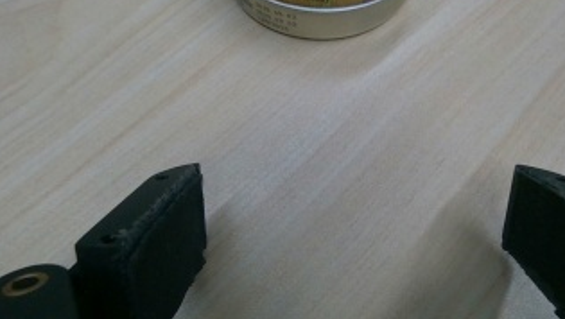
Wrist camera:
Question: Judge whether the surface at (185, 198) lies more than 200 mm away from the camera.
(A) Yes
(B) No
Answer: (B) No

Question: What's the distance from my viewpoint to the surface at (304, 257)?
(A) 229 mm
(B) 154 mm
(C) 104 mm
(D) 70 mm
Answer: (C) 104 mm

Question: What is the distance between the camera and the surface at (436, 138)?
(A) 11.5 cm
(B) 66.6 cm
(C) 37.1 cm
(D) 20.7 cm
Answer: (A) 11.5 cm

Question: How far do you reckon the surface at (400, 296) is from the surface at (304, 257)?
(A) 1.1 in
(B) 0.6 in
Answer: (A) 1.1 in

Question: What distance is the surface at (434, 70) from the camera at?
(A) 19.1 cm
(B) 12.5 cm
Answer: (B) 12.5 cm

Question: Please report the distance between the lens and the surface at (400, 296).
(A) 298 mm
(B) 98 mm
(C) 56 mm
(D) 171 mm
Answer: (B) 98 mm

